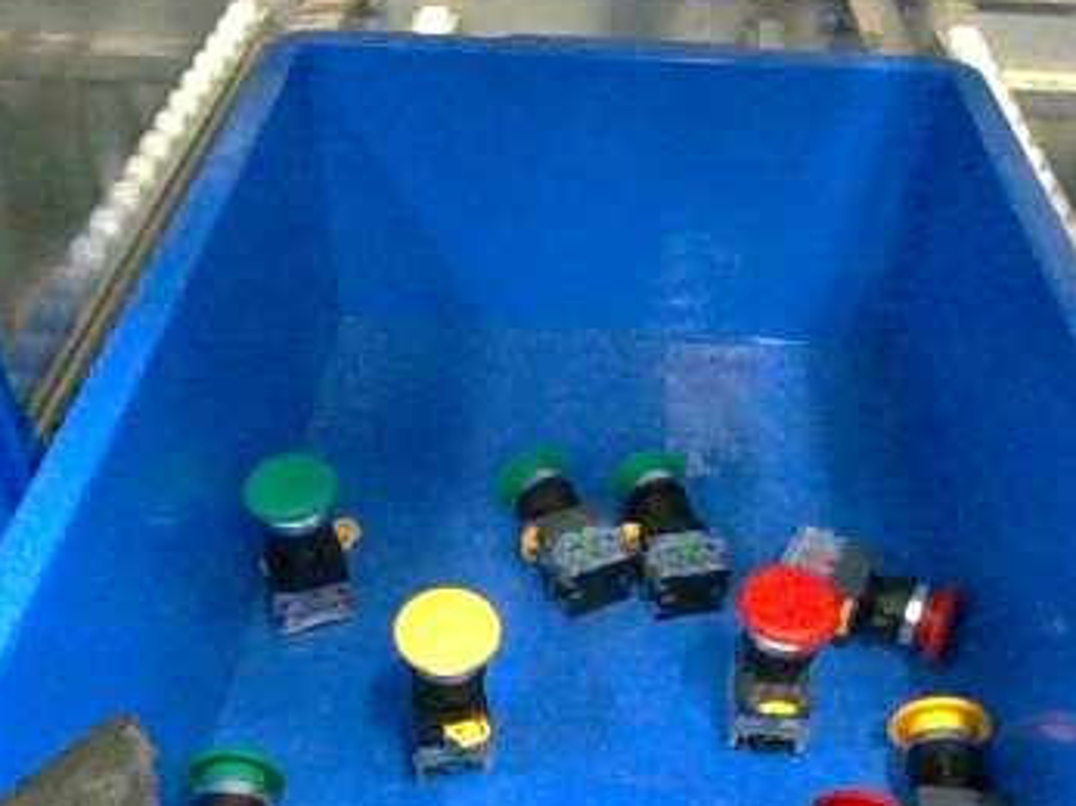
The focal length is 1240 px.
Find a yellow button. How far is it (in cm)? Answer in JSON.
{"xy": [448, 633], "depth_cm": 46.9}
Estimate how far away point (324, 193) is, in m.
0.664
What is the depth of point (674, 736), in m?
0.508
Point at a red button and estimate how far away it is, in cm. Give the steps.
Location: (786, 612)
Edge pixels: (739, 592), (839, 626)
Apparent size = √((839 - 739)² + (626 - 592)²) = 106 px
True size ≈ 4.0 cm
Depth = focal length × true size / apparent size = 1240 × 4.0 / 106 = 46.8 cm
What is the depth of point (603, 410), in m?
0.671
